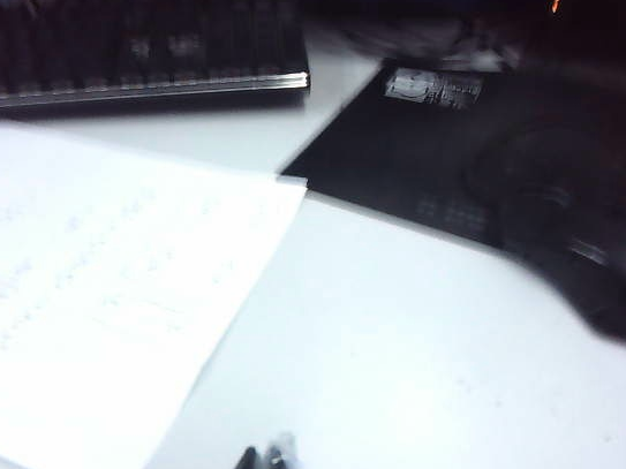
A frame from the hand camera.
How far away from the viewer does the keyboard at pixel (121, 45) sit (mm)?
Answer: The camera is 408 millimeters from the keyboard at pixel (121, 45).
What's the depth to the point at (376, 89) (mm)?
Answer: Around 439 millimeters.
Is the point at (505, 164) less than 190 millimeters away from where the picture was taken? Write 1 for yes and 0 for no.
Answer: 0
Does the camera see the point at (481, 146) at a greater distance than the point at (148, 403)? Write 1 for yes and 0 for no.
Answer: 1
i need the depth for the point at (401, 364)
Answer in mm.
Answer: I'd estimate 237 millimeters.
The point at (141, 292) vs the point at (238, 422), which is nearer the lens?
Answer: That would be the point at (238, 422).
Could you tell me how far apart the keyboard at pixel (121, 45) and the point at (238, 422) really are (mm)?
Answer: 317 millimeters or so.
